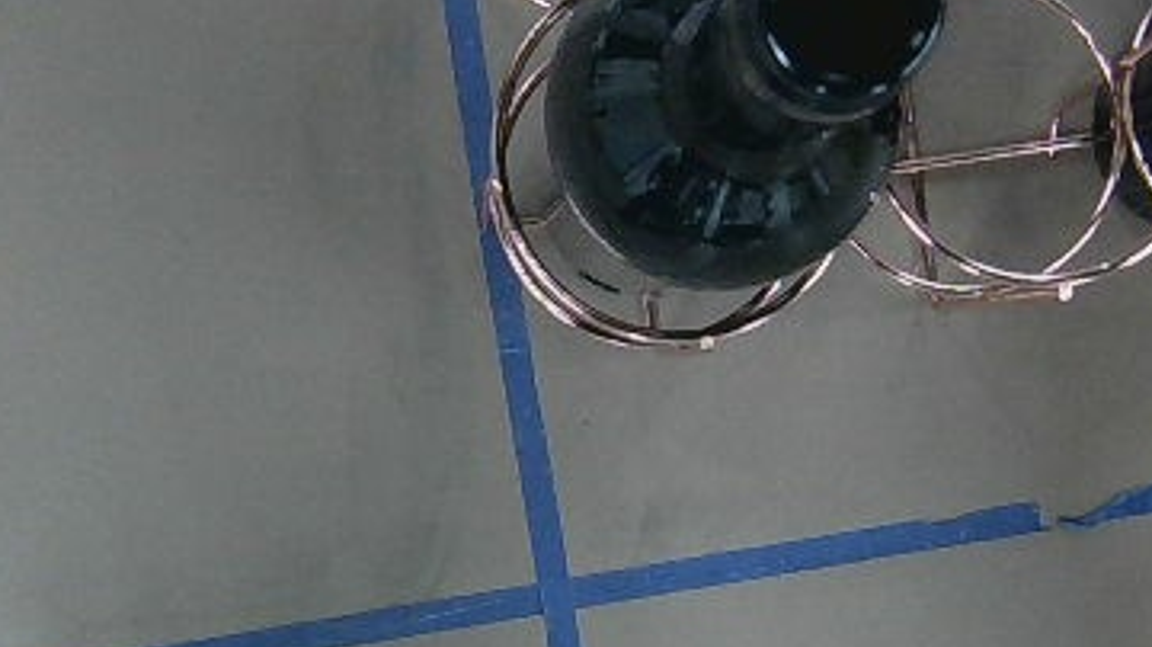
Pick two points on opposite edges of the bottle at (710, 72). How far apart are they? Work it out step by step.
Actual size ~ 6.8 cm
Endpoints: (570, 22), (895, 140)
Apparent size = sqrt((895 - 570)**2 + (140 - 22)**2) = 346 px
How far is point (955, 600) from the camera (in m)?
0.466
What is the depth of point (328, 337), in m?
0.450
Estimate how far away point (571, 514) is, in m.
0.458
